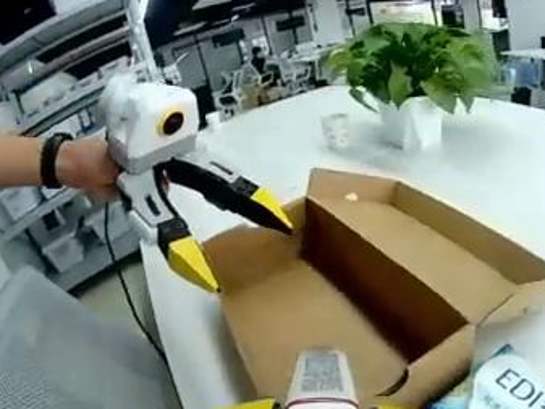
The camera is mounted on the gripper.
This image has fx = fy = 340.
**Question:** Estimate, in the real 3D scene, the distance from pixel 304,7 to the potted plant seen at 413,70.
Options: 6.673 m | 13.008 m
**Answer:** 6.673 m

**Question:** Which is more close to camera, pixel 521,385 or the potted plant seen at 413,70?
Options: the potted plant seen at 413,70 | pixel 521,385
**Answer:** pixel 521,385

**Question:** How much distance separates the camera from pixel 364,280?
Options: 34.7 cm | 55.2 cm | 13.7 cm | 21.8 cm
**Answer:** 34.7 cm

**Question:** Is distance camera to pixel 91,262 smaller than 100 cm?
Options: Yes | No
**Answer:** No

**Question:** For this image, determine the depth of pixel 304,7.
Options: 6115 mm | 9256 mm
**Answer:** 6115 mm

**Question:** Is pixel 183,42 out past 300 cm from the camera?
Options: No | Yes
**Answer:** Yes

